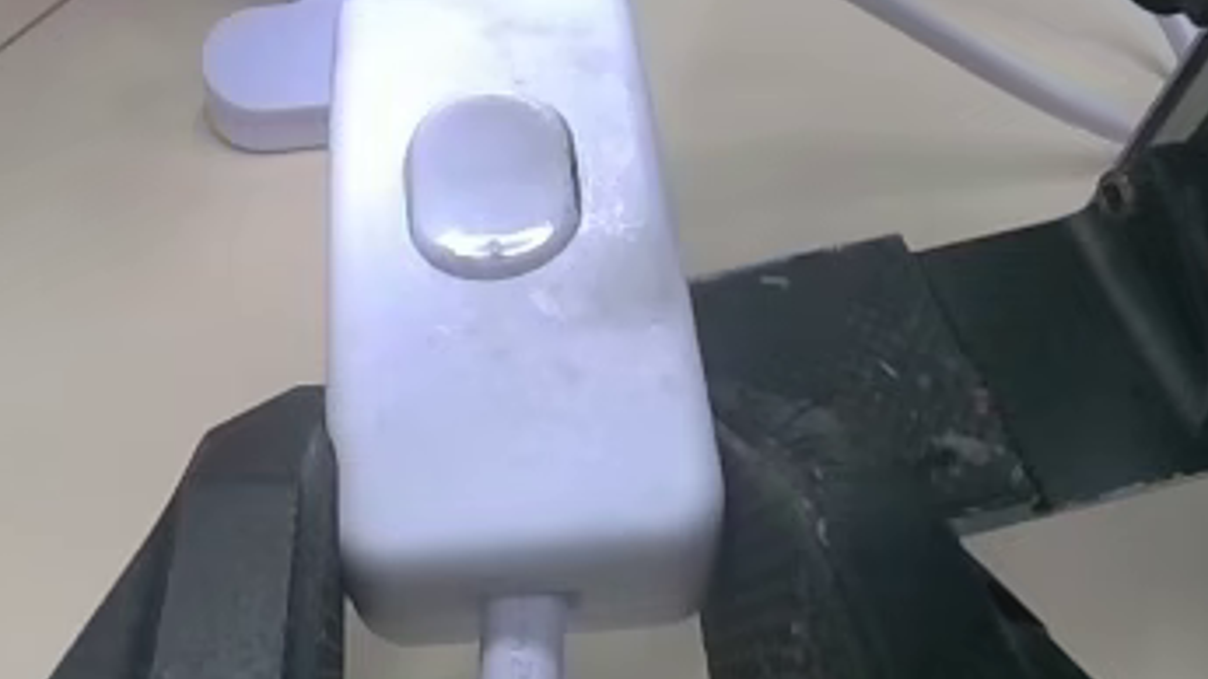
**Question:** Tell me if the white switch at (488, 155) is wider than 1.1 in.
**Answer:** no

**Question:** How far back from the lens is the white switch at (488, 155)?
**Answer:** Estimated at 9.5 cm.

